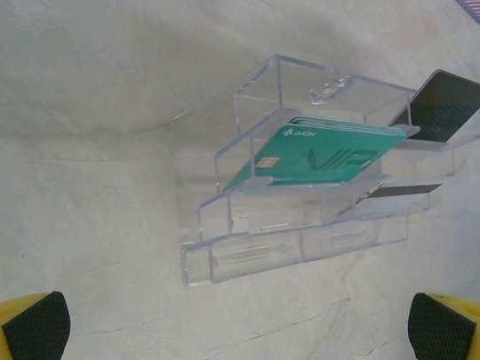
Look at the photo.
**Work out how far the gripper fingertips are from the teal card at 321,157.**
I'd put it at 10.6 centimeters.

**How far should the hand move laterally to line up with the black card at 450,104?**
Should be 13.6 centimeters to the right.

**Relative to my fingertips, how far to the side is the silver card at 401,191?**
My estimate is 11.6 centimeters to the right.

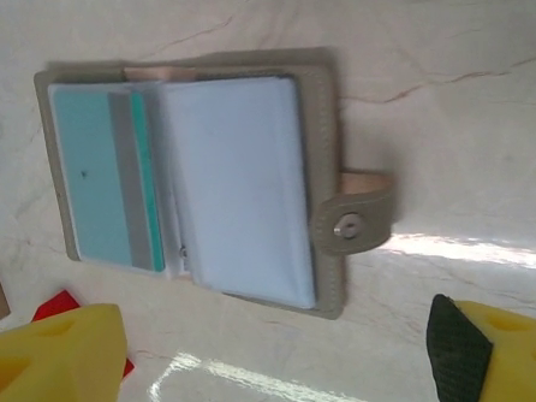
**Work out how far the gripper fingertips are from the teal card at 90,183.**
I'd put it at 16.5 centimeters.

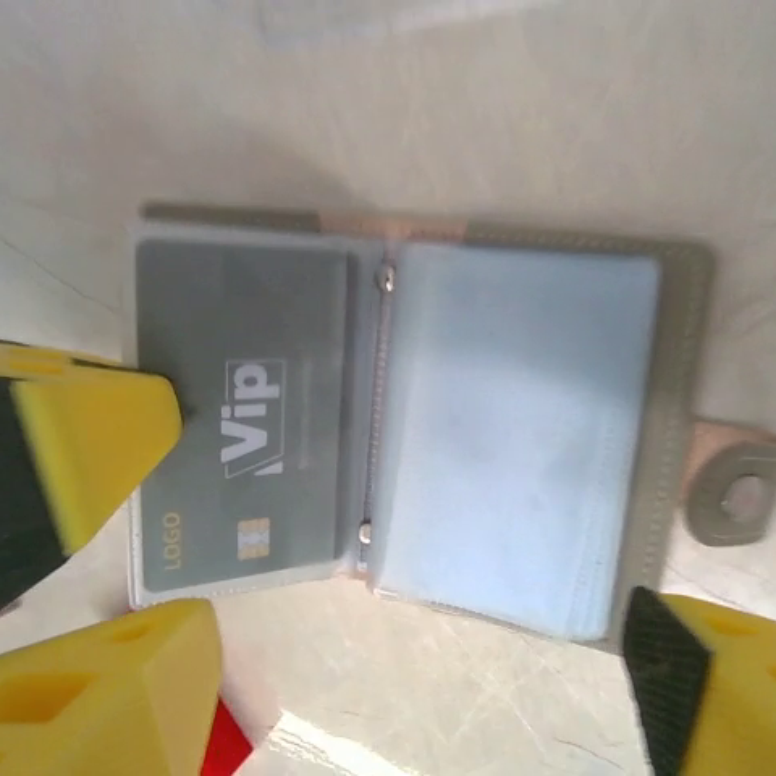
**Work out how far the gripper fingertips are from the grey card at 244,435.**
I'd put it at 8.4 centimeters.

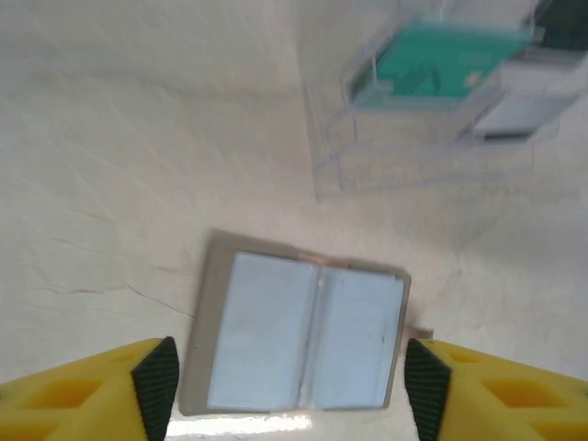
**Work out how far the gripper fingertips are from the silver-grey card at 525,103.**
I'd put it at 24.1 centimeters.

